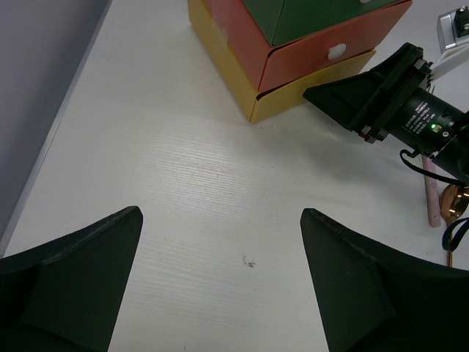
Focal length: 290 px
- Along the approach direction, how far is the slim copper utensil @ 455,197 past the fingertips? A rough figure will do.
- 14 cm
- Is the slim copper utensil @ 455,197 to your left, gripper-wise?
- no
